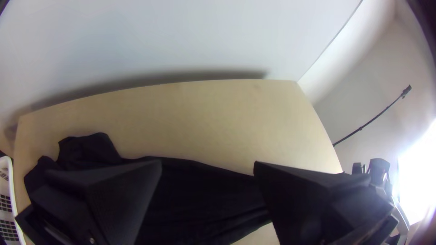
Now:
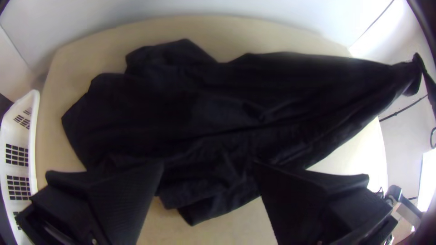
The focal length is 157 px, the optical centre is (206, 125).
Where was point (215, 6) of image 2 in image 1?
[146, 67]
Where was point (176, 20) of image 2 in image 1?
[104, 96]
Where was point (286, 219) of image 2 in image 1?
on the gripper
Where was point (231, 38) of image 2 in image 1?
[150, 113]
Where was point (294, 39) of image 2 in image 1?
[224, 96]
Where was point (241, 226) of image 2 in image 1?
out of view
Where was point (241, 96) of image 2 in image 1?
hidden
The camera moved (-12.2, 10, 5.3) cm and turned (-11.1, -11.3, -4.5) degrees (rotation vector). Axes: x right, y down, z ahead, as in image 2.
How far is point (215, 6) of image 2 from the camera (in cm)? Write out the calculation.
In image 1: (146, 67)
Lens distortion: too large to triangulate
Estimated depth ≈ 42.1 cm
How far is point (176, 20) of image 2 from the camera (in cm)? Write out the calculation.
In image 1: (104, 96)
Lens distortion: too large to triangulate
Estimated depth ≈ 33.7 cm
